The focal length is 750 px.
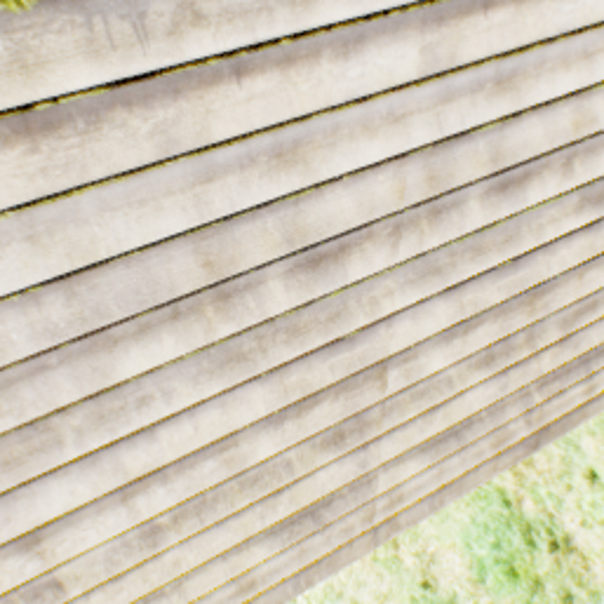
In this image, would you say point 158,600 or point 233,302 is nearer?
point 233,302

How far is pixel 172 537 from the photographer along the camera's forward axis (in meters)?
2.85

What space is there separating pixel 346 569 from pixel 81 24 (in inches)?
120

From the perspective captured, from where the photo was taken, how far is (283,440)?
288cm

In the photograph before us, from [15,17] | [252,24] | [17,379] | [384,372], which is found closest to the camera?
[15,17]

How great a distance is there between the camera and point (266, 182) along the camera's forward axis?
2.09 m

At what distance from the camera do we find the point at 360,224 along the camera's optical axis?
2413mm

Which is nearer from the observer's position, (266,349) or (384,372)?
(266,349)

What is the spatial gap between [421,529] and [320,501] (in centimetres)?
92

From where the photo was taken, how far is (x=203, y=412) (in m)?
2.52

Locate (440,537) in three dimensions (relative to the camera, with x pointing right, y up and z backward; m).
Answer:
(0.71, -1.20, -3.96)

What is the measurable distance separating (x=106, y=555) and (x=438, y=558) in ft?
6.08

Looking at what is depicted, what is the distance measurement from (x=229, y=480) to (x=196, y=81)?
5.23 feet

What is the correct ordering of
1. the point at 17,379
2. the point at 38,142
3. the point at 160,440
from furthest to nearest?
1. the point at 160,440
2. the point at 17,379
3. the point at 38,142

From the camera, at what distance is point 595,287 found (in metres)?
3.58

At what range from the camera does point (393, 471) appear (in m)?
3.52

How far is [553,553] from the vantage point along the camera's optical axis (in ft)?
12.8

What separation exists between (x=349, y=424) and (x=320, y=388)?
33 centimetres

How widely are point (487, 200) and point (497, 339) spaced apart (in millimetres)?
841

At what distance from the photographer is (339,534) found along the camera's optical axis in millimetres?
3592

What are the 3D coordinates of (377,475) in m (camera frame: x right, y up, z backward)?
(0.33, -0.78, -3.46)

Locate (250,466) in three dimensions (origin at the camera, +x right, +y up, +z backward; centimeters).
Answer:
(-20, -61, -286)

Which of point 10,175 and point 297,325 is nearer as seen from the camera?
point 10,175
